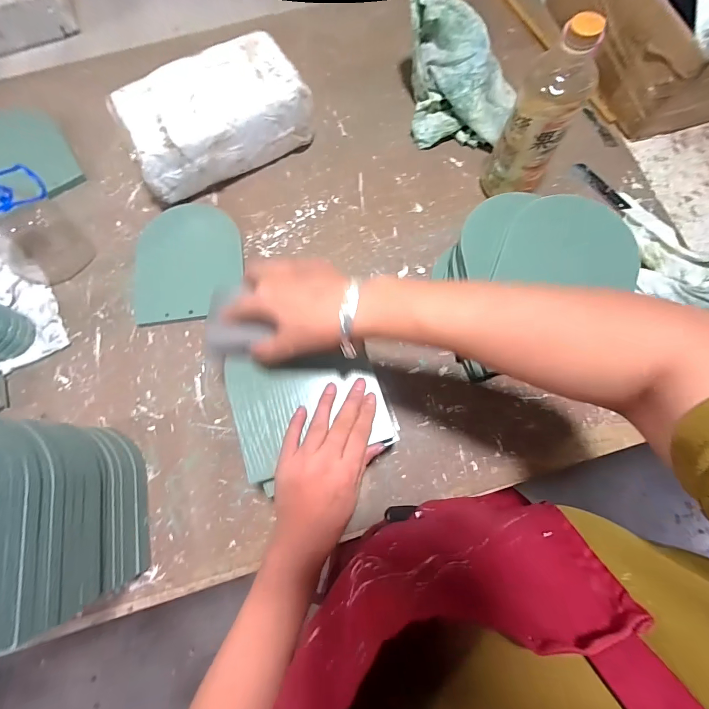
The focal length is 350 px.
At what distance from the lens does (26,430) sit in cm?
28.9

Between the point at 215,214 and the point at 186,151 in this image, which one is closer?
the point at 186,151

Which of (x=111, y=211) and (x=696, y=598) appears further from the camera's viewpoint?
(x=111, y=211)

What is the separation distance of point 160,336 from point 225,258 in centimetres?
14.0

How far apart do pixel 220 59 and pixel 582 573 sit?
639 mm

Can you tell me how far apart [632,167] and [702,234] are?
0.14 m

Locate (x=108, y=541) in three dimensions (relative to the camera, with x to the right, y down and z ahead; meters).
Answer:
(-0.245, 0.187, 0.340)

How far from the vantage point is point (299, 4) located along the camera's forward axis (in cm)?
64.8

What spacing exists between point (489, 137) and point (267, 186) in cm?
33.8

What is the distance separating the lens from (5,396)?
443mm

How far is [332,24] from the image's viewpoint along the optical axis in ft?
2.06

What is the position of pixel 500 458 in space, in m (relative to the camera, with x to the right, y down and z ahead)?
(0.179, 0.129, 0.439)

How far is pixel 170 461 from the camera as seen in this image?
42.9 cm

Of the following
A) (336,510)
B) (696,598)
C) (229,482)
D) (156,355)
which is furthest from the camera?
(156,355)

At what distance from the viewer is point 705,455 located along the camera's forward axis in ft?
0.58

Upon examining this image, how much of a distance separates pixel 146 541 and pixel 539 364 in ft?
1.49

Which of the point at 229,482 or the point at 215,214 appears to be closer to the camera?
the point at 229,482

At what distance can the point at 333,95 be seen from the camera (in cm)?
58.3

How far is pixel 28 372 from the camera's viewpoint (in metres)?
0.46

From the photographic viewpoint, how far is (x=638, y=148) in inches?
23.38

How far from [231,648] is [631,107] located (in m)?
0.87

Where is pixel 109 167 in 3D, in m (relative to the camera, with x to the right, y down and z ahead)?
(-0.384, -0.291, 0.542)

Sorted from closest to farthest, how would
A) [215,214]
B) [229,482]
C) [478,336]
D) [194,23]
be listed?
1. [478,336]
2. [229,482]
3. [215,214]
4. [194,23]
